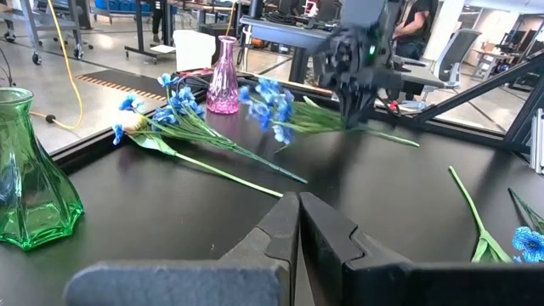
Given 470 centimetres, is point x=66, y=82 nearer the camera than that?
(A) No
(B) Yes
B
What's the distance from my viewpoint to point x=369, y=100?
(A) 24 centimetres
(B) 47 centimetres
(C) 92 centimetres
B
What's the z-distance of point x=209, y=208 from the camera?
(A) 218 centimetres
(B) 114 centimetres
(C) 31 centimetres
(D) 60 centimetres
C
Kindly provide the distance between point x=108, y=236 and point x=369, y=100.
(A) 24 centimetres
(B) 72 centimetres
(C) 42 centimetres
C
